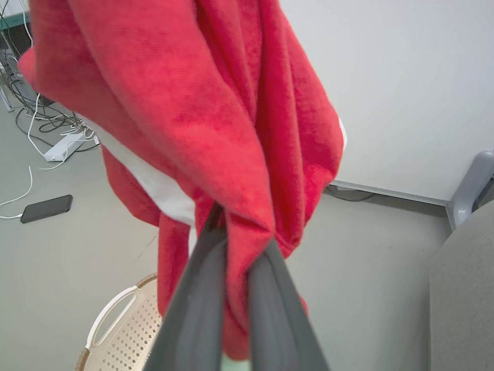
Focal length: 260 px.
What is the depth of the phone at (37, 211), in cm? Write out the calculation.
Physical size ~ 19.5 cm
Opposite edges: (15, 217), (72, 202)
Size in pixels = sqrt((72 - 15)**2 + (217 - 202)**2) = 59 px
Distance = focal length * physical size / size in pixels = 260 * 19.5 / 59 = 85.9 cm
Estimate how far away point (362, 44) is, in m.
0.504
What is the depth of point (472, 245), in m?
0.353
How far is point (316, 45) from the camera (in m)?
0.537
